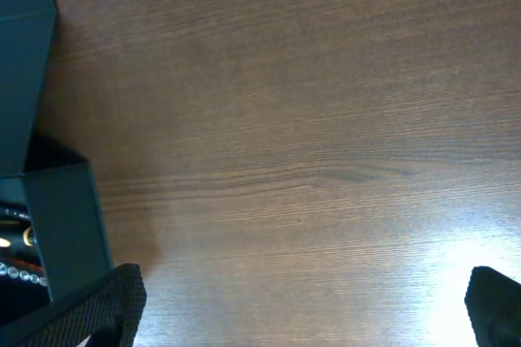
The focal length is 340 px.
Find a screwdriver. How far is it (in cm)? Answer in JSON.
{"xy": [1, 233], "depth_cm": 38.4}
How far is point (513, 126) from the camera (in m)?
0.322
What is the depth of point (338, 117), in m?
0.342
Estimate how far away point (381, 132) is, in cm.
33.9
